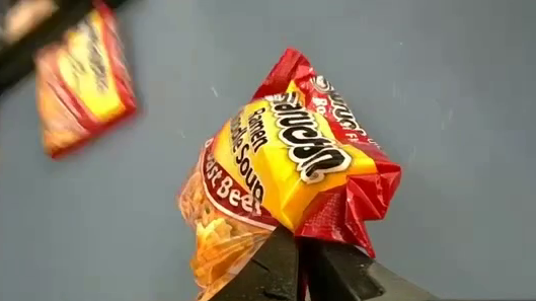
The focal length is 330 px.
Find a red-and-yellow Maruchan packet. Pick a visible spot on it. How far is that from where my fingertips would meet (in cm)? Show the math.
Where the fingertips would meet: at (309, 237), depth ≈ 10.9 cm
Red-and-yellow Maruchan packet: at (86, 95), depth ≈ 31.5 cm
Forward = object depth − fingertip depth = 31.5 − 10.9 = 20.6 cm
Right of the fingertips ≈ -19.4 cm
Down from the fingertips ≈ -10.0 cm
Straight-line distance = √(forward² + right² + down²) = √(20.6² + (-19.4)² + (-10.0)²) = 30.0 cm
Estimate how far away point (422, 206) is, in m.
0.193
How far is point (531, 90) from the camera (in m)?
0.190
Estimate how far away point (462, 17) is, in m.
0.221
